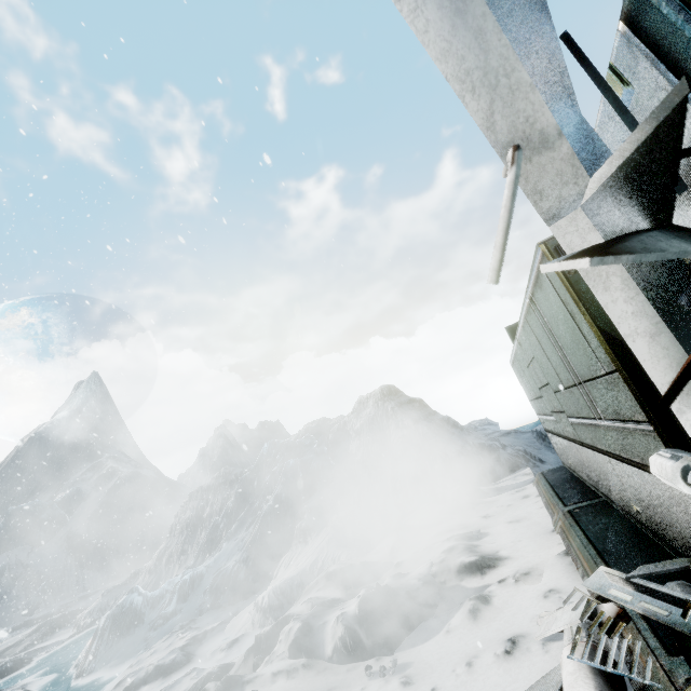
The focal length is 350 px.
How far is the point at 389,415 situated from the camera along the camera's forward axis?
14.6m

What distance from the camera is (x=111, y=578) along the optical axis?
31359mm

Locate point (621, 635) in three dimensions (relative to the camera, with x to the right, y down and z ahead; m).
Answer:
(2.01, 2.12, 2.52)

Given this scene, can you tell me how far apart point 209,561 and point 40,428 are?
206 feet

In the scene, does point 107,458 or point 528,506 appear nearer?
point 528,506

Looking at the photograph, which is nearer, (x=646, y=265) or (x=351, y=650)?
(x=646, y=265)

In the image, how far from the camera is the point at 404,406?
14.9 meters

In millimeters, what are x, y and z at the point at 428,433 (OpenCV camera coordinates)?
(3108, 3311, 13000)

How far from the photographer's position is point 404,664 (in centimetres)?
357

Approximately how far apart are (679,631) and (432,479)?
978 cm

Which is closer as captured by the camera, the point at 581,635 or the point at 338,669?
the point at 581,635

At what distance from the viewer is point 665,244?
0.79 metres

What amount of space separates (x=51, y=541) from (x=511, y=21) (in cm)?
4898

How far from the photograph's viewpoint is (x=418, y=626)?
4.28 metres

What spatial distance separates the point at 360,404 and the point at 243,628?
396 inches

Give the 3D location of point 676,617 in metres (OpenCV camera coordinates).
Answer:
(2.00, 1.64, 2.09)

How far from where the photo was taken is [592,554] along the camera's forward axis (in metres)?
3.59

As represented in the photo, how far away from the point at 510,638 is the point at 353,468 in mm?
11505

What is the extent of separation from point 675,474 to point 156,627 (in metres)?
14.1

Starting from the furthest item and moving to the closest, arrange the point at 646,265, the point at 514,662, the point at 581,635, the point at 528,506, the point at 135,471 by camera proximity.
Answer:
the point at 135,471 > the point at 528,506 > the point at 514,662 > the point at 581,635 > the point at 646,265

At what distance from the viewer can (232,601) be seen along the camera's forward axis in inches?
422

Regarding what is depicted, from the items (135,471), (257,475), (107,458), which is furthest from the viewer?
(107,458)

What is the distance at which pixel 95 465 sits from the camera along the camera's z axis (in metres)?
46.3
